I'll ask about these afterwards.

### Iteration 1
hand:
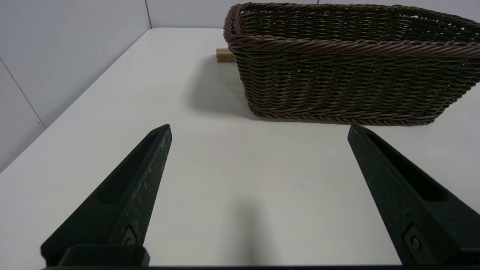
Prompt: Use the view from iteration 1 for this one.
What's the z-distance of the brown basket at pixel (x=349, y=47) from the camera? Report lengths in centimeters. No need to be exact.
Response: Estimated at 23 centimeters.


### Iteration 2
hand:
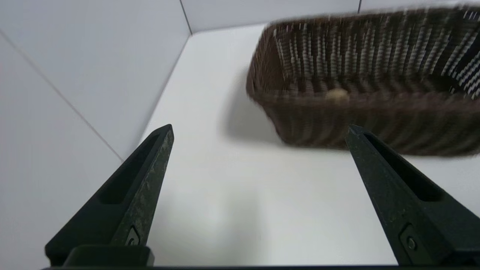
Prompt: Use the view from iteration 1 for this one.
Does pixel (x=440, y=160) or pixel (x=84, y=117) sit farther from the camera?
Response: Pixel (x=84, y=117) lies farther out.

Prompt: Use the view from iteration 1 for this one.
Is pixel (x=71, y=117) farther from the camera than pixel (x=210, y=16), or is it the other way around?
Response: It would be pixel (x=210, y=16).

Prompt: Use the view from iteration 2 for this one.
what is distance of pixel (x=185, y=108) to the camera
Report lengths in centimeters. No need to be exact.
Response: It's 42 centimeters away.

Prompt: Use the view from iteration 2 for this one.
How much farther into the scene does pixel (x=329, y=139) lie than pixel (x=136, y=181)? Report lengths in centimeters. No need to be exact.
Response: 21 centimeters farther.

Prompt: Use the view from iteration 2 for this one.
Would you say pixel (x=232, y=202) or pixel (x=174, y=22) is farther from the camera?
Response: Pixel (x=174, y=22) is further.

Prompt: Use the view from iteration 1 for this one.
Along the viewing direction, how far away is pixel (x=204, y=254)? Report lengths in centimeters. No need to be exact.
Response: Estimated at 19 centimeters.

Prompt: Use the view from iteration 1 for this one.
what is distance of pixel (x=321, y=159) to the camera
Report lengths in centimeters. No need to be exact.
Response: Roughly 26 centimeters from the viewpoint.

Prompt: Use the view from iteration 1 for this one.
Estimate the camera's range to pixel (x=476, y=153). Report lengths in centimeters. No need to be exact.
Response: About 28 centimeters.

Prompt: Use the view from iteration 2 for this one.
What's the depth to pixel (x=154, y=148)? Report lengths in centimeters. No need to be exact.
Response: Depth: 10 centimeters.

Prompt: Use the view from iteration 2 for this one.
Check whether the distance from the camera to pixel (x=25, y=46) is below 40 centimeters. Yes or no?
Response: Yes

